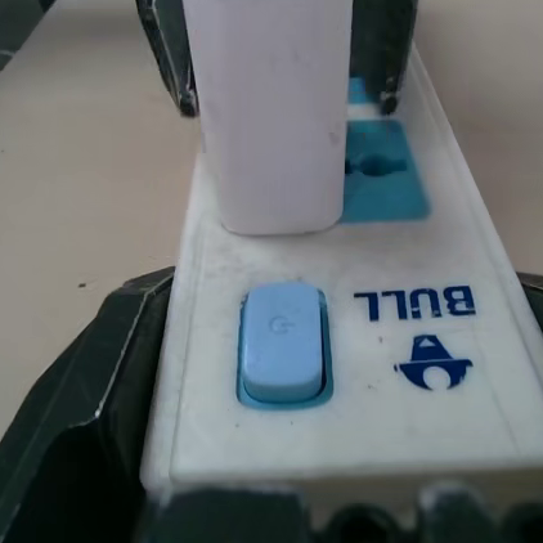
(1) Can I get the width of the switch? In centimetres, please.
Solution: The span of the switch from edge to edge is 1.2 cm.
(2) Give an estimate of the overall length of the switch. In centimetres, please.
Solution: In the real world, the longest dimension of the switch is about 1.8 cm.
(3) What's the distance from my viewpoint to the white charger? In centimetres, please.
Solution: The image puts the white charger at a depth of 7.1 cm.
